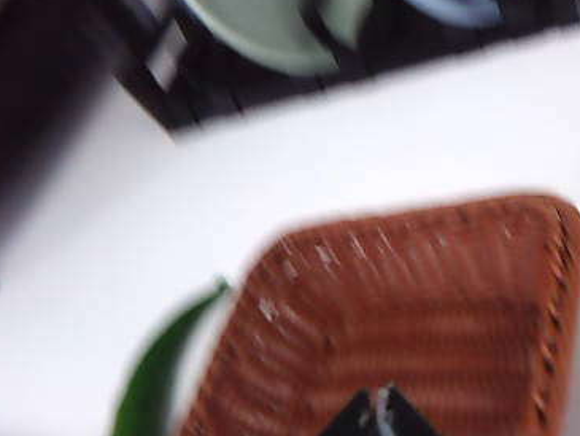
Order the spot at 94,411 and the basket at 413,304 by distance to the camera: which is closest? basket at 413,304
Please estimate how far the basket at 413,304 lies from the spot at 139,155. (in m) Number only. 0.429
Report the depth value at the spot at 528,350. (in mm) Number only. 337
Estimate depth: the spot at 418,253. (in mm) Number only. 378
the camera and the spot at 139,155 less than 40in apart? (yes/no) Yes
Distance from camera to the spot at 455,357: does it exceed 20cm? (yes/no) Yes
